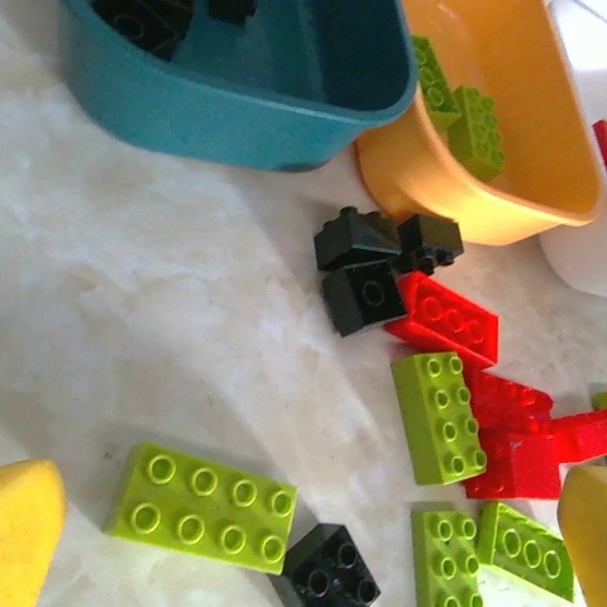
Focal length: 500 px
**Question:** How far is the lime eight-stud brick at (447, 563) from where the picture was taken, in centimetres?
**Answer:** 23.0

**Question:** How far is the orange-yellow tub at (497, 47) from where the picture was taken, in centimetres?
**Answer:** 39.2

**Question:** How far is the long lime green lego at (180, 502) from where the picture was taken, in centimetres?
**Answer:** 17.2

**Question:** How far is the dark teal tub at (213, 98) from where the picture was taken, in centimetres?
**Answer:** 18.3

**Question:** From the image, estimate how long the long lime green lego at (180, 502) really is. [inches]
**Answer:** 2.5

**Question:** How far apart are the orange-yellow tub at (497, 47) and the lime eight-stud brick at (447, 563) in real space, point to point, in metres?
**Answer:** 0.374

